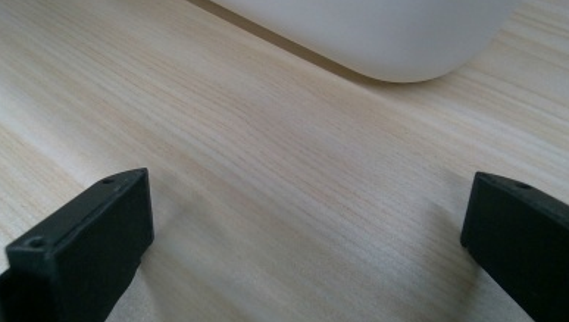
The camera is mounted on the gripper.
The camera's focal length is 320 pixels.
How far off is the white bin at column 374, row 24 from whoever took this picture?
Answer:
5 inches.
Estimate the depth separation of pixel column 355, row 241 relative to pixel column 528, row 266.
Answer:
2 inches.
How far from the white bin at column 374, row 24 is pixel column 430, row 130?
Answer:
2 inches.
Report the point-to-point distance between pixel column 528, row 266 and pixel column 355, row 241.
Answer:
2 inches.
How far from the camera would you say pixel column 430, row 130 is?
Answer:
6 inches.
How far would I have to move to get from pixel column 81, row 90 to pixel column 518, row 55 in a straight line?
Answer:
8 inches.
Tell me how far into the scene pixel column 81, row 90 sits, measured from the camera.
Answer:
6 inches.
